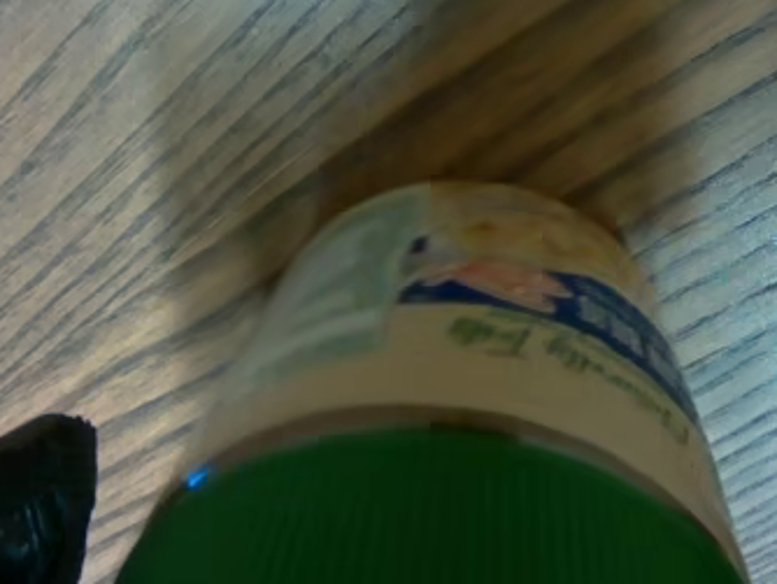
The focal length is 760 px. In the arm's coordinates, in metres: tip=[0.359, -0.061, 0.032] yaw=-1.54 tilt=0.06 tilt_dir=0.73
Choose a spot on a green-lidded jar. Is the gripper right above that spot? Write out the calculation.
Green-lidded jar: pixel (450, 454)
Where the gripper would land: (470, 296)
Gap right in the picture ~ 0.000 m
Gap up in the picture ~ 0.020 m (measured in the arm's xy plane; from this camera angle, the point appears below the landing spot)
Picture right, in the arm's axes = (cos(yaw), sin(yaw)) = (cos(-1.54), sin(-1.54)) = (0.031, -1.000)
Picture up, in the arm's axes = (-sin(yaw), cos(yaw)) = (1.000, 0.031)
Move = gap right * picture right + gap up * picture up = 0.000 * (0.031, -1.000) + 0.020 * (1.000, 0.031) = (0.020, 0.001) m
Target = tip + move = (0.359, -0.061) + (0.020, 0.001) = (0.379, -0.060) m
Distance to move = sqrt(0.020**2 + 0.001**2) = 0.02002 m
Lined up (within 0.02 m)? 0.02002 >= 0.02, so no
